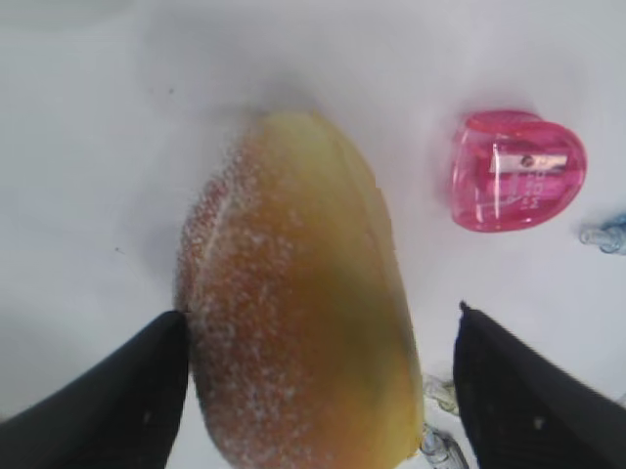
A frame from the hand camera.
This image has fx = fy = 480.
**The bread at column 298, row 304 vs the spot at column 161, row 156: is the first one nearer the camera? Answer yes or no.**
Yes.

**Tell me the depth offset from the spot at column 201, row 341 to the spot at column 113, row 329. Use centimetres. Number only.**
5.1

**Measure the spot at column 201, row 341 to the spot at column 55, row 444, straight line. Use centimetres. Number only.**
4.1

**Estimate the true distance between the bread at column 298, row 304 and the spot at column 599, row 291. Use centimetres. Number only.**
15.2

**Find the distance between the spot at column 599, row 291 and the camera. Use centimetres. Number only.**
19.5

